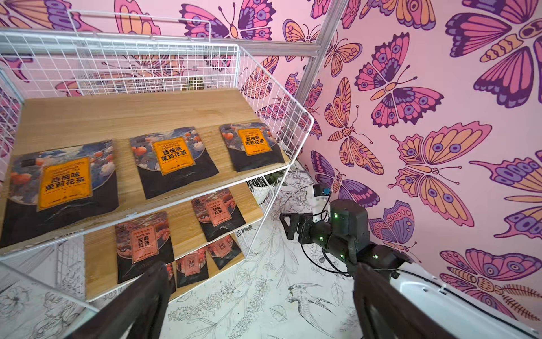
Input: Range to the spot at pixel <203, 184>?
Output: about 21.3 cm
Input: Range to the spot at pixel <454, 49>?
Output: about 42.0 cm
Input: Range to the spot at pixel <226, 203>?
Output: about 38.5 cm
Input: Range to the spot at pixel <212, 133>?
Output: about 26.6 cm
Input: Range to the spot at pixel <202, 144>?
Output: about 24.8 cm
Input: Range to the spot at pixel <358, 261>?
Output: about 36.5 cm
